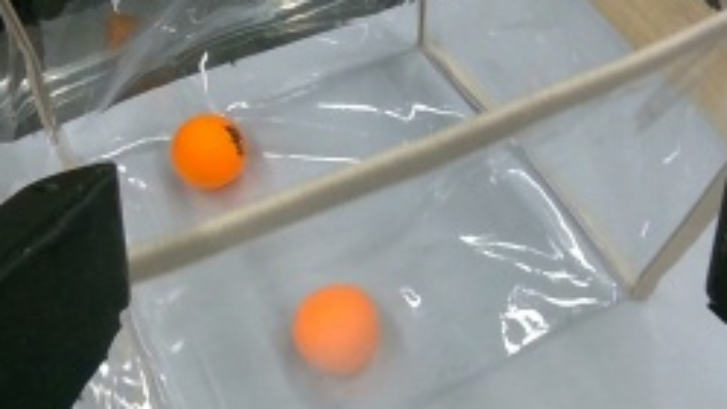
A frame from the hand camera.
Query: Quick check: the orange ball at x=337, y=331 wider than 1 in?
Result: yes
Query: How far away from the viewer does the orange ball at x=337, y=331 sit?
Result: It's roughly 288 mm from the lens.
